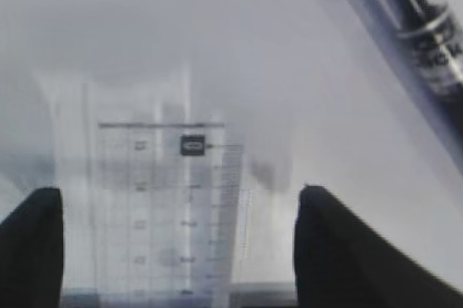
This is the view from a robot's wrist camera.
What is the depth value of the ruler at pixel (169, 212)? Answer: 14 cm.
